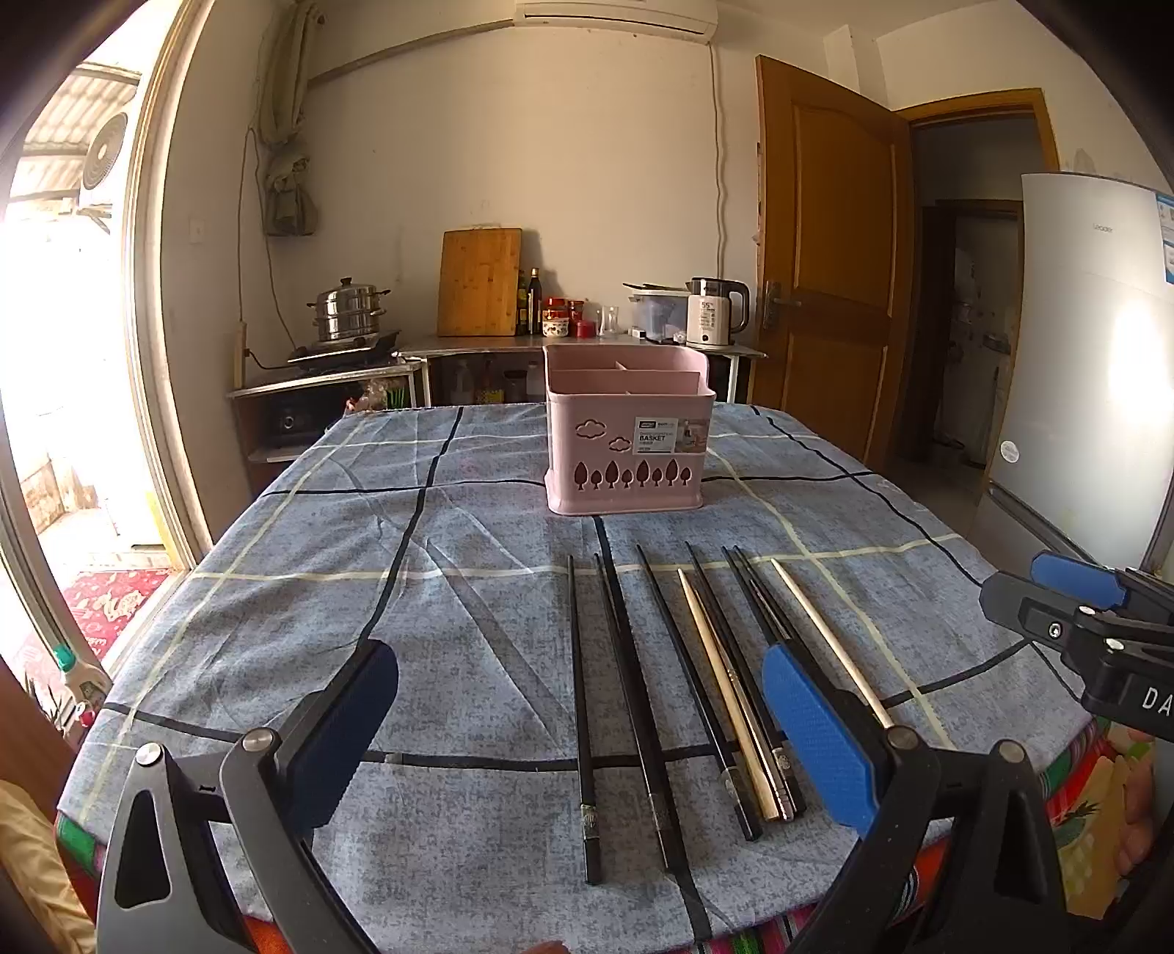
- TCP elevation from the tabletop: 10.1 cm
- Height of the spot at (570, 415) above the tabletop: 8.8 cm
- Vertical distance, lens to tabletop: 19.5 cm
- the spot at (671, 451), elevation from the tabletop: 5.2 cm
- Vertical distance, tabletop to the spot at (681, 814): 0.0 cm
